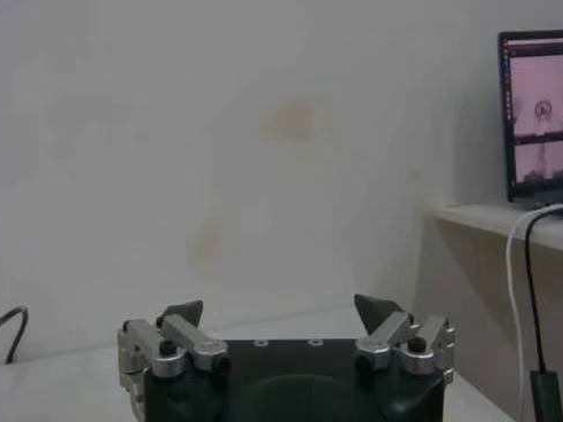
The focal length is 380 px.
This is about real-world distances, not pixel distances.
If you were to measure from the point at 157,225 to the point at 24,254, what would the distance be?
0.648 feet

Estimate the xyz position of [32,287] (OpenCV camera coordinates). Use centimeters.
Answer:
(-37.5, 11.5, 54.4)

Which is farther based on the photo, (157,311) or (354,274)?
(354,274)

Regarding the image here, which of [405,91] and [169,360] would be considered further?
[405,91]

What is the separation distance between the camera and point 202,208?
58.9 centimetres

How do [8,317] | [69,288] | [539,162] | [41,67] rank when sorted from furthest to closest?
1. [539,162]
2. [69,288]
3. [41,67]
4. [8,317]

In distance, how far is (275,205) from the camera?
2.023ft

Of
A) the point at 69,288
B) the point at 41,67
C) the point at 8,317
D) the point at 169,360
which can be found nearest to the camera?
the point at 169,360

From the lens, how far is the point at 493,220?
1.756ft

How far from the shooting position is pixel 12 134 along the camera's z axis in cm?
51.1

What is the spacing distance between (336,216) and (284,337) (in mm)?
216

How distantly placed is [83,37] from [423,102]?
54.0cm

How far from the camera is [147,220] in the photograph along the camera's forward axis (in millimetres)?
571

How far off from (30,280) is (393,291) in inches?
23.63

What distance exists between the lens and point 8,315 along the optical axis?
0.43 meters

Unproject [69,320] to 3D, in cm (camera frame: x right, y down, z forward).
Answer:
(-32.9, 16.9, 56.2)

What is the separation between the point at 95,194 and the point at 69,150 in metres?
0.07

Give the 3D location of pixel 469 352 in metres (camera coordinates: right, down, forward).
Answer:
(0.367, 0.277, 0.749)

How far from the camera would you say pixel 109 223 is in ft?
1.83

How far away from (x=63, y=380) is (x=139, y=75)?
17.27 inches

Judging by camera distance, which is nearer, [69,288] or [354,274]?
[69,288]

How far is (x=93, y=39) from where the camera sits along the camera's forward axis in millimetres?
519

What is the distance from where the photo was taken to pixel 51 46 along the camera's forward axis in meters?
0.51
